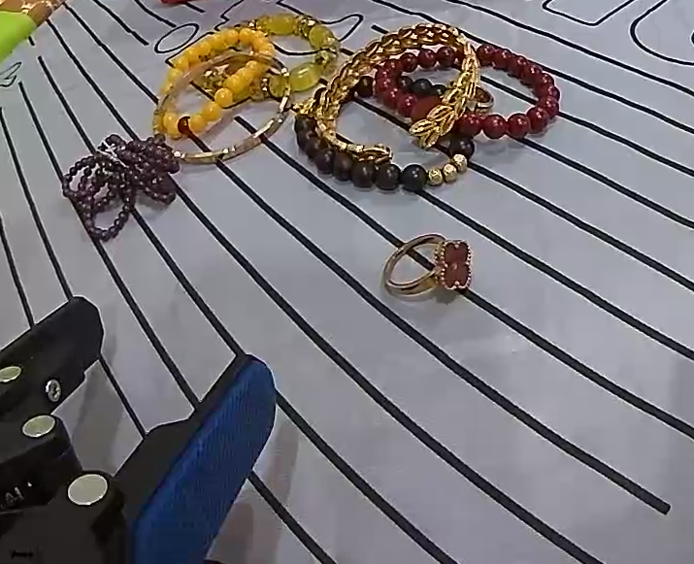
Camera-to-pixel (332, 514) range (cm)? Just the number.

12.9

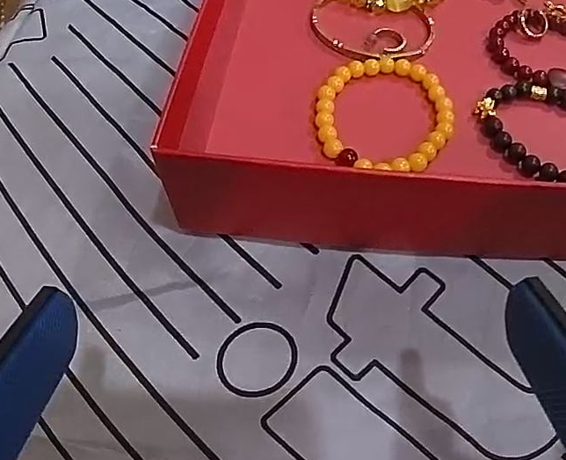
Camera-to-pixel (227, 339) range (cm)? Just the number.

17.9

